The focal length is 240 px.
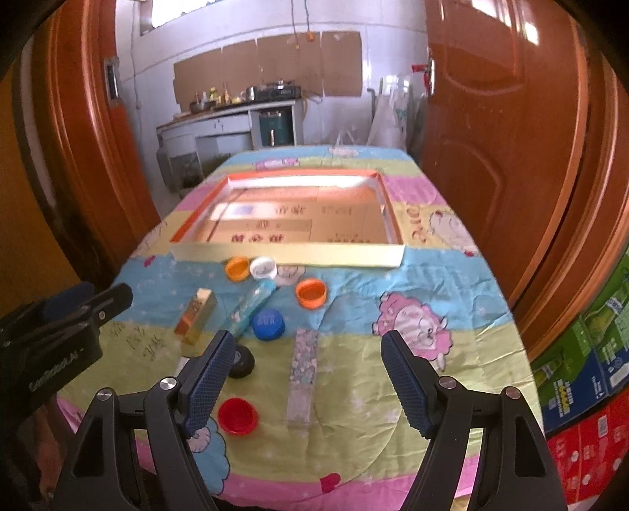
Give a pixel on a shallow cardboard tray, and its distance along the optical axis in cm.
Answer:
(287, 256), 27.8 cm

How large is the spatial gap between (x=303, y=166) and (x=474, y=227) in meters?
0.57

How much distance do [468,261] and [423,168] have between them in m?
0.96

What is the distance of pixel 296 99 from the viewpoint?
4.616 ft

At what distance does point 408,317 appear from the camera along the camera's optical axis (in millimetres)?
222

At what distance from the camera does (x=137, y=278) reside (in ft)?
0.93

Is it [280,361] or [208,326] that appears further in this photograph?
[208,326]

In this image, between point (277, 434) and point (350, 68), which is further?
point (350, 68)

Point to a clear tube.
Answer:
[254,303]

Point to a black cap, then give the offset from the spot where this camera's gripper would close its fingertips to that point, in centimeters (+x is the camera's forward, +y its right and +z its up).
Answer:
(242, 364), offset (5.7, -5.8, -4.3)

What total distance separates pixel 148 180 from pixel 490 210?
125.38 inches

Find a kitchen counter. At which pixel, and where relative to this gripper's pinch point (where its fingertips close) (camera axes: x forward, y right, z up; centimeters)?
(236, 114), offset (133.5, -54.3, 117.5)

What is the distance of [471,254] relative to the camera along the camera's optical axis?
0.936ft

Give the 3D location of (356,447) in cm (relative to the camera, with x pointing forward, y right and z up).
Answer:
(13.9, 3.3, -12.9)

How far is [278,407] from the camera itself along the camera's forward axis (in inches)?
6.61

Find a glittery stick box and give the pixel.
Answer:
(303, 374)

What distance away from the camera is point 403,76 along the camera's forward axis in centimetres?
150.0

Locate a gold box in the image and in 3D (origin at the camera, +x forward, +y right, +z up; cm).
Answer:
[197,320], at (22.0, -11.3, -5.1)

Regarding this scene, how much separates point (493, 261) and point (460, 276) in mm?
453

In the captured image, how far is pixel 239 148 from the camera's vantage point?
1.90 meters

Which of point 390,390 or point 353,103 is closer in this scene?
point 390,390

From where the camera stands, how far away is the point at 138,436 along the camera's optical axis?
13.7cm

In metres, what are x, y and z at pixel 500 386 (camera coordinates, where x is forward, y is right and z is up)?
(0.152, 0.174, -0.108)
